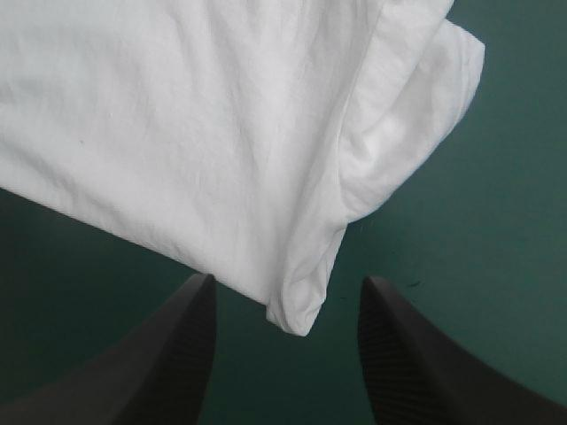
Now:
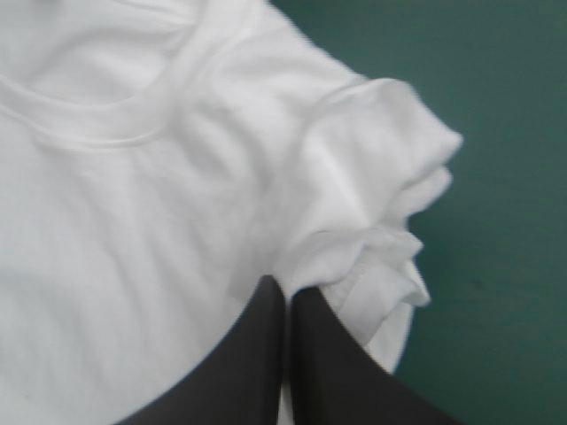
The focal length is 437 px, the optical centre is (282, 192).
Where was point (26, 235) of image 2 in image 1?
out of view
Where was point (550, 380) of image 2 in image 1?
[519, 103]
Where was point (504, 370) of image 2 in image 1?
[485, 97]
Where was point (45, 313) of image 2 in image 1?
[111, 63]
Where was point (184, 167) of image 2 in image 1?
out of view
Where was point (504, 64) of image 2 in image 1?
out of view
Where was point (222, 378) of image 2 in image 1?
on the gripper
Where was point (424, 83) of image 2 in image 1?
out of view
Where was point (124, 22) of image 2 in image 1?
out of view
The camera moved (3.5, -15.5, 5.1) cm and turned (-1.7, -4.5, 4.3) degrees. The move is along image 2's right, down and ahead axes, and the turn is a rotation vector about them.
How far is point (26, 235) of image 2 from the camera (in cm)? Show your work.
Same point in image 1: out of view, so can't triangulate
Depth by eye ~ 24.7 cm
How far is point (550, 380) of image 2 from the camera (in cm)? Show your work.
Same point in image 1: (519, 103)
Lens distortion: small
With the camera's turn undone = (519, 103) rotated by (1.7, 4.5, -4.3) degrees = (559, 65)
Shift in y = 65 - 380 = -315 px
Pixels from centre = 65 - 192 = -127 px
Depth = (focal length * move down - pixels from centre * move ahead) / shift = (437 * (-15.5) - (-127) * 5.1) / (-315) = (-6773.5 - (-647.7)) / (-315) = -6125.8 / (-315) = 19.4 cm
